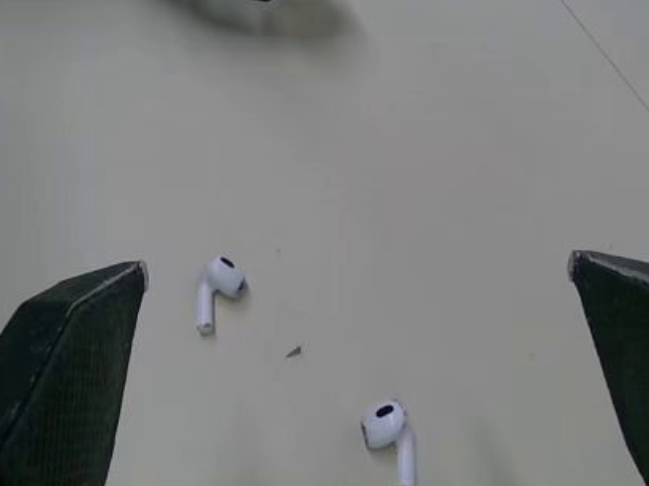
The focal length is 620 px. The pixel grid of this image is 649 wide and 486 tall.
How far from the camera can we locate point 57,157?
0.264 m

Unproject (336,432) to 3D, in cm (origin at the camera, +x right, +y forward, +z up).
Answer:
(0.4, 21.4, -6.5)

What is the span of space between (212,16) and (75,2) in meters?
0.074

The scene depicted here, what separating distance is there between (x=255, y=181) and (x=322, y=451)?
117 millimetres

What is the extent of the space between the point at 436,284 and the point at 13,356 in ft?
0.652

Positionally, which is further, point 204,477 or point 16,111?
point 16,111

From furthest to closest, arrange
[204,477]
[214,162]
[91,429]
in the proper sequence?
[214,162]
[204,477]
[91,429]

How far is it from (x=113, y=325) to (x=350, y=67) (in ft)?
0.835

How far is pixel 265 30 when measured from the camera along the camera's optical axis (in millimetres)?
325

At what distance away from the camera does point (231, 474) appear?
0.202 metres

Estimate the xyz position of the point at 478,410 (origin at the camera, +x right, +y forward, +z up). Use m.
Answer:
(0.054, 0.223, -0.059)

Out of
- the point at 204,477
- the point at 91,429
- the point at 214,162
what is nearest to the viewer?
the point at 91,429

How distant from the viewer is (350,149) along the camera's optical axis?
0.937 feet

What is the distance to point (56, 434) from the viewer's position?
0.224 feet

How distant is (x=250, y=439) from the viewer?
0.209 meters

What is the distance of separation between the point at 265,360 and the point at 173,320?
0.122 ft

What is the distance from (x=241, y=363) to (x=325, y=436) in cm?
3.9

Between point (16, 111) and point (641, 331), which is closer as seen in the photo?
point (641, 331)

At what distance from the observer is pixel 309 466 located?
207 millimetres

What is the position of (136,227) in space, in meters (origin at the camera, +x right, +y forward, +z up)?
(-0.076, 0.249, 0.006)

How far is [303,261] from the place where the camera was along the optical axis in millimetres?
249

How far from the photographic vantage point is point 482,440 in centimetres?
21.7

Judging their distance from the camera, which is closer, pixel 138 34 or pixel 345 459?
pixel 345 459
